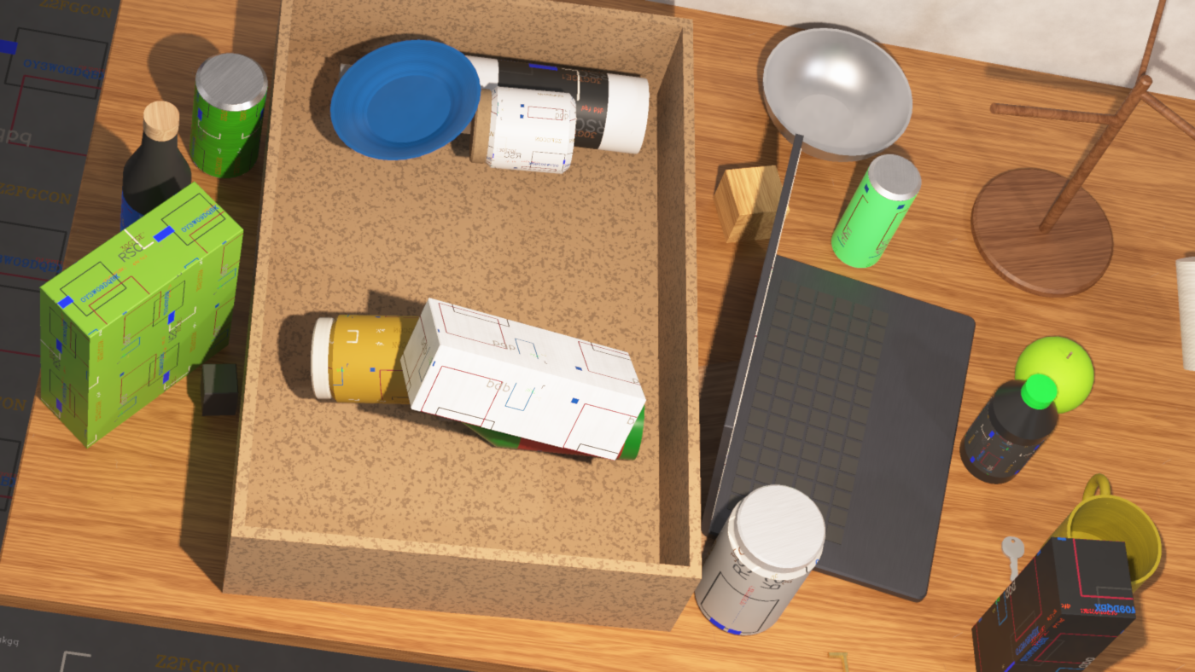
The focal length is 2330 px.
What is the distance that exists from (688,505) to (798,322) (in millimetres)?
312

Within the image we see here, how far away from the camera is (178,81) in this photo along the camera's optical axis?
2281 mm

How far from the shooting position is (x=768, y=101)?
2343mm

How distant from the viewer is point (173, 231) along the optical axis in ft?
6.435

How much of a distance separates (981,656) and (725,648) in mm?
237

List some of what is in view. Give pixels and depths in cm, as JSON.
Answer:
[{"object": "jar", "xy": [523, 130], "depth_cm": 219.2}, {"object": "can", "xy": [876, 211], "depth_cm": 224.2}]

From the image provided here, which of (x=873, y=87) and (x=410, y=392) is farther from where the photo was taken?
(x=873, y=87)

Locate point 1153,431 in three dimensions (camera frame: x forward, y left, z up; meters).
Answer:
(2.307, -0.551, -0.094)

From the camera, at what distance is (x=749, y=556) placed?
6.521 ft

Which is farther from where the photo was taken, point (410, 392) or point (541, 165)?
point (541, 165)

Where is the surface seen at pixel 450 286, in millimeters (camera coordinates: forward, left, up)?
(2223, 141, 47)

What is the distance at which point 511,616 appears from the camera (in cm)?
206.8

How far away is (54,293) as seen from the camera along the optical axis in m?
1.910

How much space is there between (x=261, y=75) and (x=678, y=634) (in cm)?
64.1

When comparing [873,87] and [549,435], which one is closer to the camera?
[549,435]

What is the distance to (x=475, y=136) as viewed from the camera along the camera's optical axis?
7.193 ft

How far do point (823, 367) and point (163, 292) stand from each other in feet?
2.162

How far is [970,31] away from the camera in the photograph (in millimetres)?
2457
